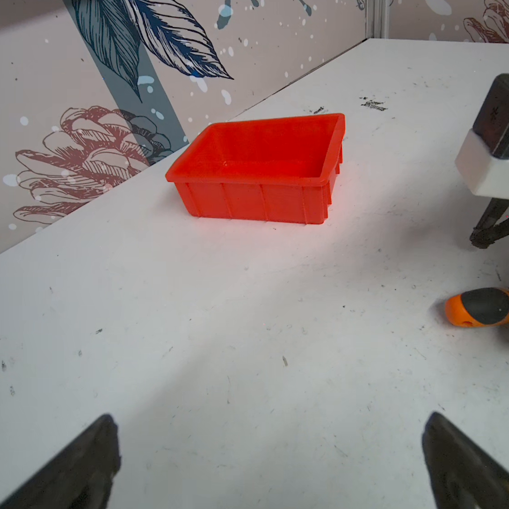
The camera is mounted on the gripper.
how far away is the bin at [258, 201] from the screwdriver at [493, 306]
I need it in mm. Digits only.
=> 231
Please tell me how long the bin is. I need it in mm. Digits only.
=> 202
